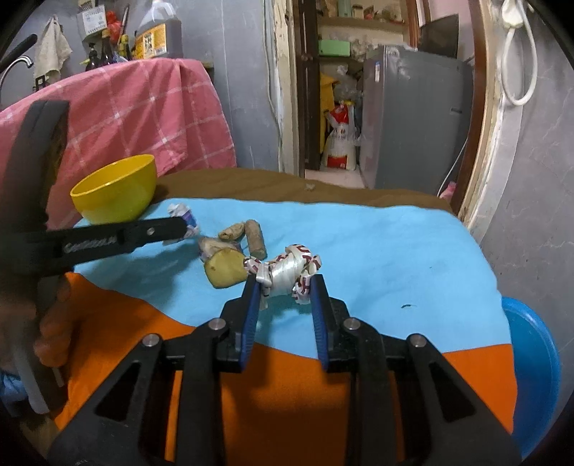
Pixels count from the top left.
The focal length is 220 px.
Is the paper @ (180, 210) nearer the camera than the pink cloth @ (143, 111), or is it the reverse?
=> The paper
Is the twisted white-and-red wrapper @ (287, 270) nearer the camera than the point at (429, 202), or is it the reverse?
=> The twisted white-and-red wrapper @ (287, 270)
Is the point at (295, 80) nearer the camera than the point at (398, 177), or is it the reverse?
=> The point at (295, 80)
